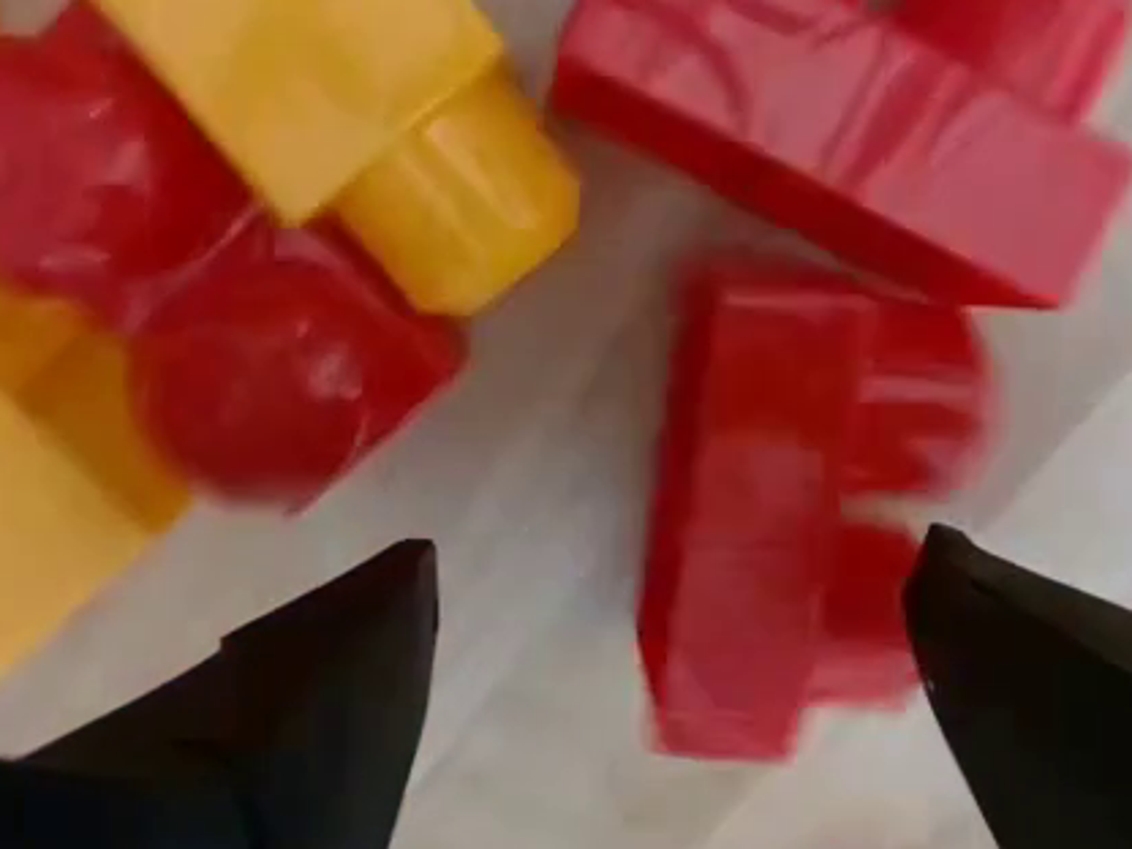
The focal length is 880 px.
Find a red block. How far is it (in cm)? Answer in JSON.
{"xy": [885, 126], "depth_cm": 9.4}
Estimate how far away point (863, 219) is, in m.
0.10
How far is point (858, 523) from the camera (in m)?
0.11
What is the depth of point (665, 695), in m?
0.11
